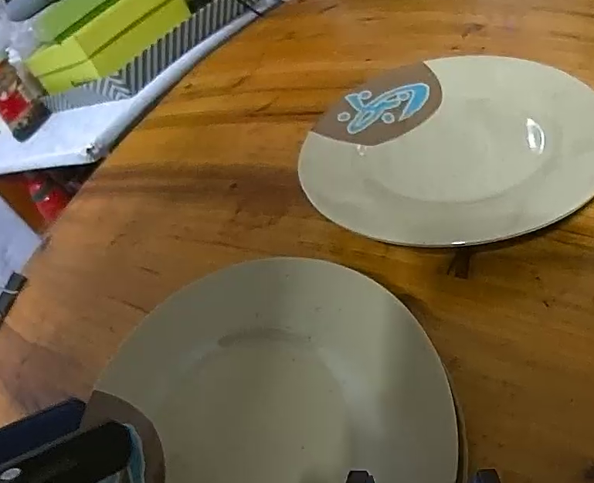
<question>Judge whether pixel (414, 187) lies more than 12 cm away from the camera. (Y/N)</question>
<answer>Y</answer>
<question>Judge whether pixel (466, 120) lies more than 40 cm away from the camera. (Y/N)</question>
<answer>N</answer>
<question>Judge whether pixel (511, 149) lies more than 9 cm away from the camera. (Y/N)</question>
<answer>Y</answer>
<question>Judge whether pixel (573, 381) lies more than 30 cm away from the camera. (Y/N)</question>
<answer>N</answer>
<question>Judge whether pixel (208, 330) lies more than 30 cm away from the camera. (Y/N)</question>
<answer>N</answer>
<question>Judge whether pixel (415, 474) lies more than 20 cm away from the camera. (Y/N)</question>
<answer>N</answer>
